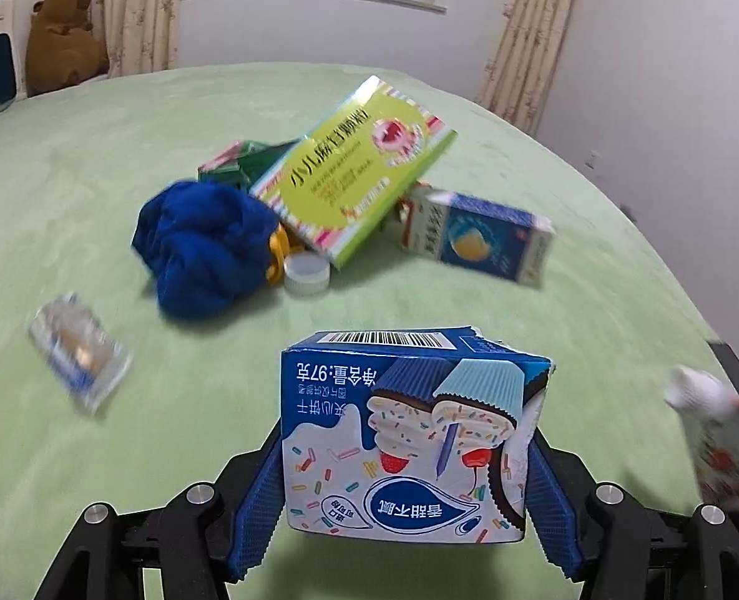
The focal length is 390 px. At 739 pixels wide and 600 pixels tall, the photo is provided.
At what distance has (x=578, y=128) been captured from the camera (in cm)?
194.5

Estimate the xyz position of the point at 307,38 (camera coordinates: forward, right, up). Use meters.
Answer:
(1.880, -0.399, 1.545)

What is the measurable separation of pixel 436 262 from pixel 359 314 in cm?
9.6

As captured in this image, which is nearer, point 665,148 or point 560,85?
point 665,148

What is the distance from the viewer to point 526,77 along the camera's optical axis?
2084 millimetres

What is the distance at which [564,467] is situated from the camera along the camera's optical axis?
3.09 inches

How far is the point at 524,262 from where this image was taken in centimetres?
30.0

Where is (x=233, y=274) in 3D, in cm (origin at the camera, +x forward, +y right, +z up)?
(22.1, -8.2, 1.6)

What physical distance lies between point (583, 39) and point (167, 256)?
2.68 metres

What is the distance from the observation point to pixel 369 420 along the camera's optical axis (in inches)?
3.60

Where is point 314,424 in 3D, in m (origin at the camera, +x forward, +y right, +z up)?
(0.093, -0.014, -0.031)

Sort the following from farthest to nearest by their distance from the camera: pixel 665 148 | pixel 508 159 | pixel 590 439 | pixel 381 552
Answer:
pixel 665 148, pixel 508 159, pixel 590 439, pixel 381 552

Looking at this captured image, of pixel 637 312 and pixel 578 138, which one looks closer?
pixel 637 312

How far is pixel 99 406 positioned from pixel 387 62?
95.32 inches

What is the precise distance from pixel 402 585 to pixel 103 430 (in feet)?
0.56

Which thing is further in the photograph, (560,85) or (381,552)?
(560,85)

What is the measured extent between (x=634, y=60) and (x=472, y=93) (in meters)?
1.09

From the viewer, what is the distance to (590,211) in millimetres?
502

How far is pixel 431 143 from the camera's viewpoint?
10.91 inches

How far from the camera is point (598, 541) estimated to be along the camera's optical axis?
0.06 metres

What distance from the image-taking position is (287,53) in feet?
6.26

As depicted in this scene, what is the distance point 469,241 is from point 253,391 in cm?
20.2

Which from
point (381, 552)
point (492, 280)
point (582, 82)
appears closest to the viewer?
point (381, 552)
